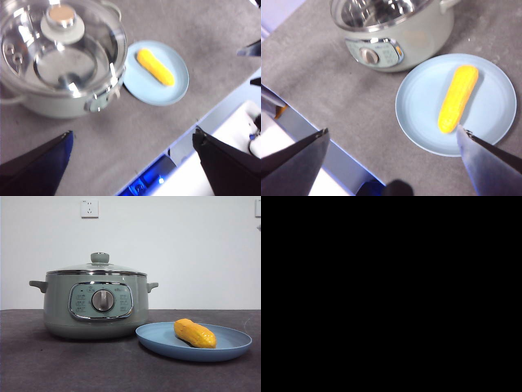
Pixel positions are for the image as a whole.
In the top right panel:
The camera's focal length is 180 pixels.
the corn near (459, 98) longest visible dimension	12.9 cm
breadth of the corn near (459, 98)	3.6 cm
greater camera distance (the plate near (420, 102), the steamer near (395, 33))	the plate
